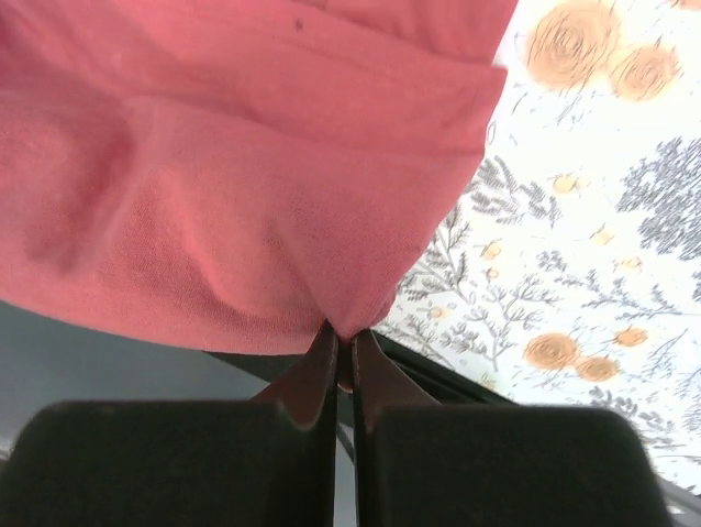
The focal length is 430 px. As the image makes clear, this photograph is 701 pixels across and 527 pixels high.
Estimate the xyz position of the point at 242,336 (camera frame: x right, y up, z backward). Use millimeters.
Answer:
(-37, -25, -149)

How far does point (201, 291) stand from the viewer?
148mm

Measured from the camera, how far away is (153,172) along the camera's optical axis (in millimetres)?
157

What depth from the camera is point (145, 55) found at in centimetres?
22.3

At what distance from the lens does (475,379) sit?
14.47 inches

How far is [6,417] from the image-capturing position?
0.56m

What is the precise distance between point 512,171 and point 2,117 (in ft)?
0.85

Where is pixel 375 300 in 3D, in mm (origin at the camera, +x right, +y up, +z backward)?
(8, -12, -134)

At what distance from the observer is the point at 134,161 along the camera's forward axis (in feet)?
0.55

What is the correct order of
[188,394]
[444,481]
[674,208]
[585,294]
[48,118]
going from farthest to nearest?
[188,394], [585,294], [674,208], [48,118], [444,481]

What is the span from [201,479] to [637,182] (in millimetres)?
293

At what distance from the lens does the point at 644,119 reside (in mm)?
233

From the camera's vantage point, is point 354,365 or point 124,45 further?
point 124,45

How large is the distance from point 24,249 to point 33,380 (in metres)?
0.45

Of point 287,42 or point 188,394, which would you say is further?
point 188,394

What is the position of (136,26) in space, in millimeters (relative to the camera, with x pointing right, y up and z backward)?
(-110, 121, -221)

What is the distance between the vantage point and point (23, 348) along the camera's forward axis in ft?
1.51

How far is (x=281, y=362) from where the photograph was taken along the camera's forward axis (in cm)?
39.7

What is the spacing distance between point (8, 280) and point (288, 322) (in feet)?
0.32

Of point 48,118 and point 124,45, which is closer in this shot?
point 48,118

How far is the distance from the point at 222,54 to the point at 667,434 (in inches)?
17.59

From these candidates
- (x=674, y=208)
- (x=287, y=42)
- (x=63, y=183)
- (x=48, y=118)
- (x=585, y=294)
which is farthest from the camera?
(x=585, y=294)

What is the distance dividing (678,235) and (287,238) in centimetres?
25.4
